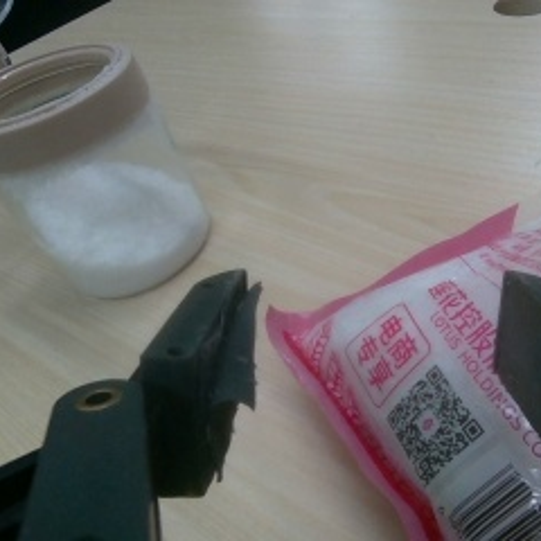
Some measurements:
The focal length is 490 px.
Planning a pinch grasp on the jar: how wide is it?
around 0.072 meters
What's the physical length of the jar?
around 0.116 meters
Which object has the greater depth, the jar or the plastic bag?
the jar
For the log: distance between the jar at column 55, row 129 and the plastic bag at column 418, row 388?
around 0.154 meters
